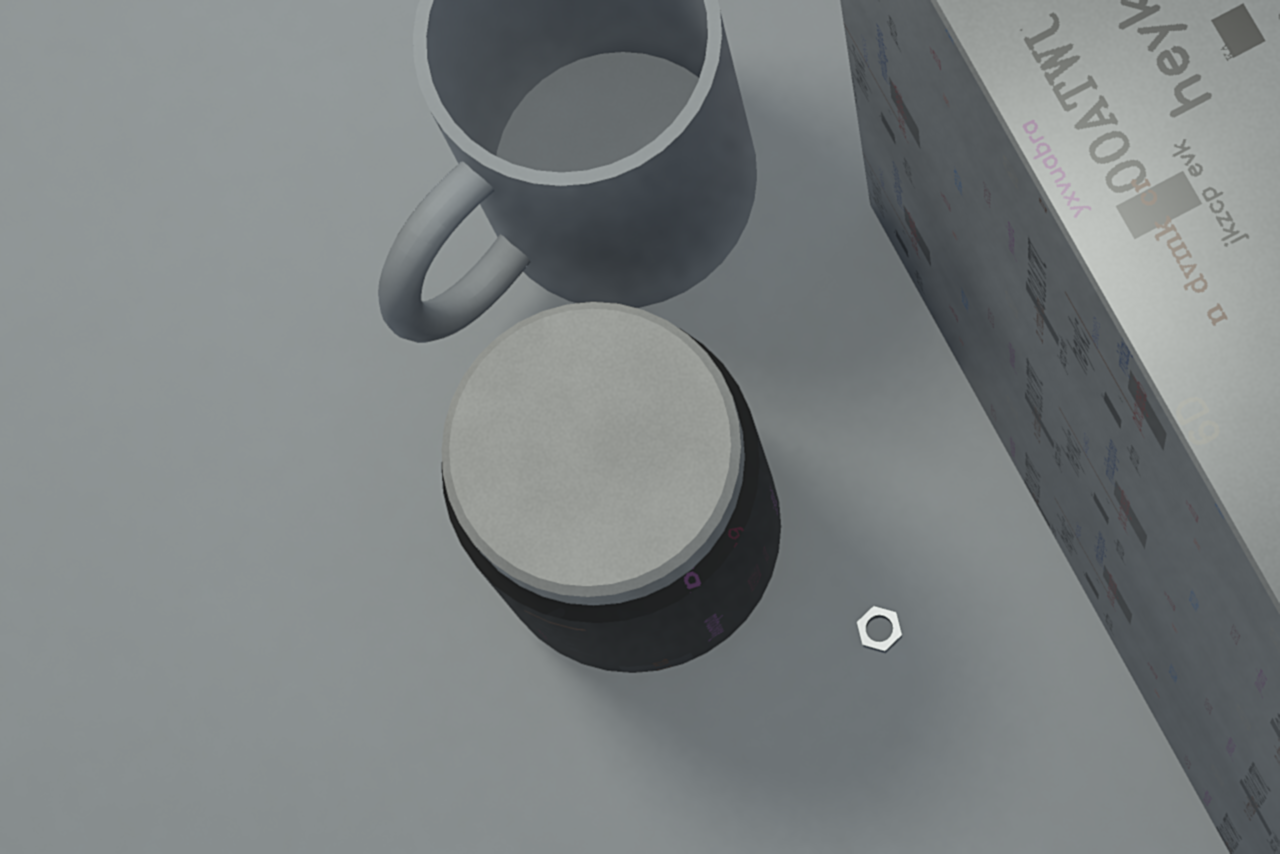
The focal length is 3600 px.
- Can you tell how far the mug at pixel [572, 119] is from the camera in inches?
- roughly 35.6 inches
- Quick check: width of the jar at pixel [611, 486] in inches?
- roughly 2.8 inches
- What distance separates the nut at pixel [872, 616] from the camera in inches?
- roughly 34.2 inches
